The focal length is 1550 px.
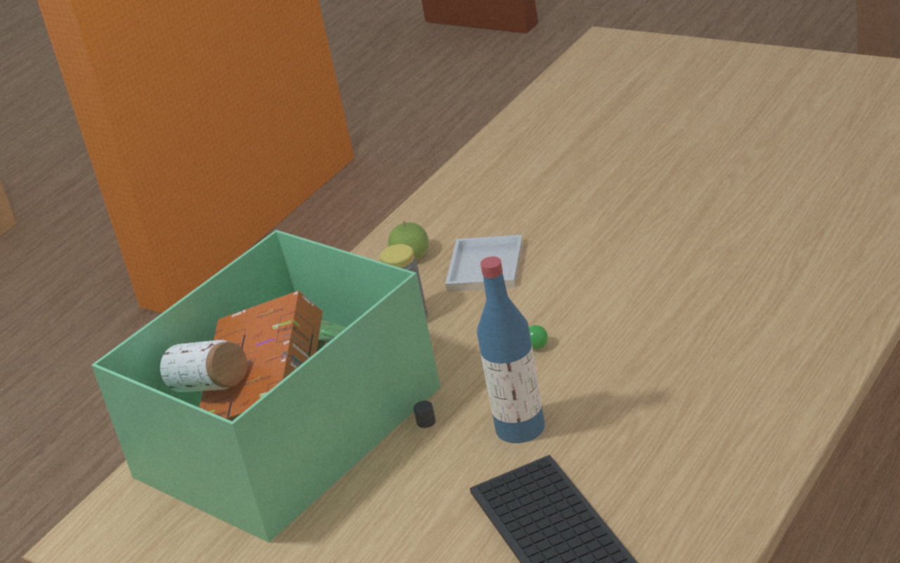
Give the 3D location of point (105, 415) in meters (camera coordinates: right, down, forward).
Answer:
(-0.810, 0.315, 3.633)

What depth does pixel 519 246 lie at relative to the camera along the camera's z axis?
273.4cm

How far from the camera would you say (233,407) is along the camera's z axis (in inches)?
89.61

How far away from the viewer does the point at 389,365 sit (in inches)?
92.19

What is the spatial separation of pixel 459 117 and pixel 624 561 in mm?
2689

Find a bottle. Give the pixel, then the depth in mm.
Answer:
(508,361), 2229 mm

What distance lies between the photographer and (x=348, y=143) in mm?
4445

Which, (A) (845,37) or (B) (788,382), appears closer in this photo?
(B) (788,382)

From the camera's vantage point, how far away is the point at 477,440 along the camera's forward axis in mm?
2333

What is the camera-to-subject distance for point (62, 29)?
353.8cm

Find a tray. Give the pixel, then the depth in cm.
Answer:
[472, 255], 276.0 cm

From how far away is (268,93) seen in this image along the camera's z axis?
4.105 meters

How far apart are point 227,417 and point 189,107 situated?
1.738m

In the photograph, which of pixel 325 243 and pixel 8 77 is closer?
pixel 325 243

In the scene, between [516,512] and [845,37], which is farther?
[845,37]

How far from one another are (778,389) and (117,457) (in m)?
1.728

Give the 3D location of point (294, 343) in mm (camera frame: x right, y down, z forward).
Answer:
(-231, 92, 2296)

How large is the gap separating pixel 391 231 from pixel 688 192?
0.547m

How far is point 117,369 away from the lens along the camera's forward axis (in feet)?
7.588
